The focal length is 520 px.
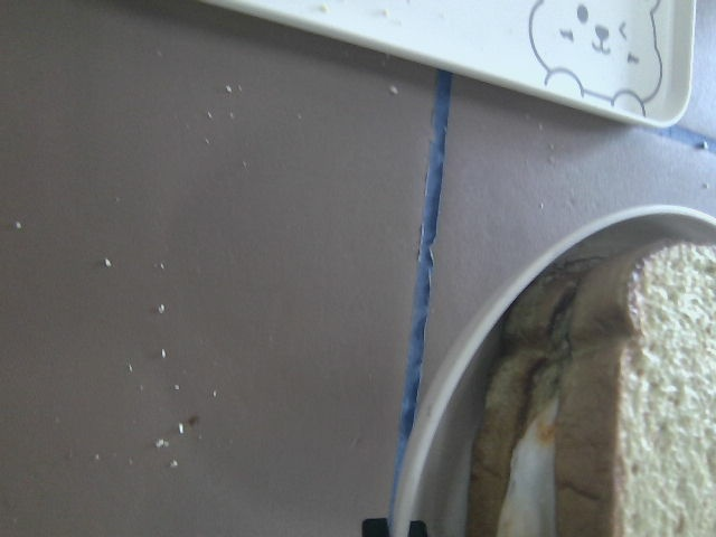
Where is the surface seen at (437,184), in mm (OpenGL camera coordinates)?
(43, 47, -280)

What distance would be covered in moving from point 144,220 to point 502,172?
19.3cm

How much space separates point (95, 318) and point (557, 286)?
7.09 inches

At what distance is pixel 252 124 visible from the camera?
0.238m

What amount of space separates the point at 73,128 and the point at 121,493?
0.153 metres

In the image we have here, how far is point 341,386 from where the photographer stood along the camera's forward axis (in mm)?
260

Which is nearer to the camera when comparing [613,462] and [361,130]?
[613,462]

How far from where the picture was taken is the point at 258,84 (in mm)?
239

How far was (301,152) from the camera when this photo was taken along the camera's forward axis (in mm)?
248

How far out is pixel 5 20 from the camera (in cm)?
19.8

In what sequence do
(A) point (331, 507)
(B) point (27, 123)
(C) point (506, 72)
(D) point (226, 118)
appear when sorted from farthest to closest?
(C) point (506, 72) > (A) point (331, 507) > (D) point (226, 118) > (B) point (27, 123)

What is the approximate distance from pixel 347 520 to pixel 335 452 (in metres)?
0.036

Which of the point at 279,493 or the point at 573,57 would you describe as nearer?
the point at 279,493

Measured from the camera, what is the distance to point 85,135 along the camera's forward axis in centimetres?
21.1

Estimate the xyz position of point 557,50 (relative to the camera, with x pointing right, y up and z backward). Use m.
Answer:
(0.119, 0.132, -0.310)

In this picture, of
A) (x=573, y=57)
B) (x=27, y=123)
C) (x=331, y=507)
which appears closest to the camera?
(x=27, y=123)

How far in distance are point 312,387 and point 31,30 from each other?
191 millimetres

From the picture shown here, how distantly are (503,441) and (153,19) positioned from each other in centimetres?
21.7

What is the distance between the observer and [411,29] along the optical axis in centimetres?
26.8

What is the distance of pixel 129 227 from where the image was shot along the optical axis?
0.717 feet

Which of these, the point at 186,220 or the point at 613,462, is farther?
the point at 186,220

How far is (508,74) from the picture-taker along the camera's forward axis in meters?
0.295

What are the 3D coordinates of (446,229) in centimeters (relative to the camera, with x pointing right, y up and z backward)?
(4.8, 2.3, -28.3)
